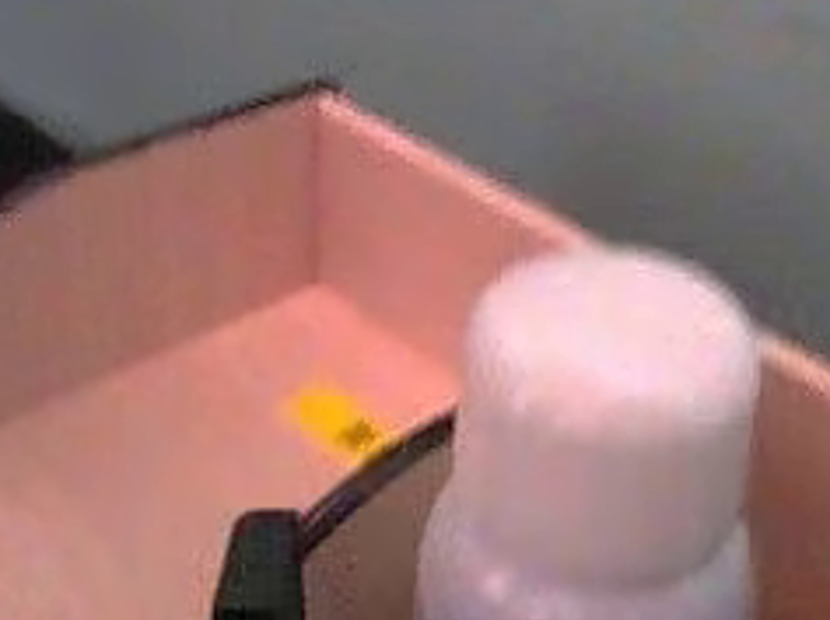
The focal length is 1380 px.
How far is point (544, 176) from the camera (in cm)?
40.6
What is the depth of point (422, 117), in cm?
43.5
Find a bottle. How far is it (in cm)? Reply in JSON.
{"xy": [583, 562], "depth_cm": 15.6}
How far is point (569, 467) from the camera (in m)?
0.15
